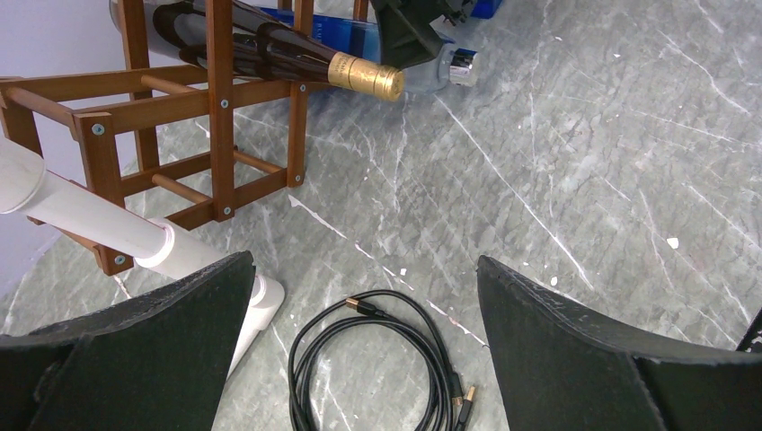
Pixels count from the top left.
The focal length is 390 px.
For someone facing the camera, would it be right to tell them the silver cap at pixel (464, 66) is on their right compared to the bottle at pixel (276, 54)? -> no
If the two objects switched spots, which would shift left in the camera's view, the bottle at pixel (276, 54) or the silver cap at pixel (464, 66)? -> the silver cap
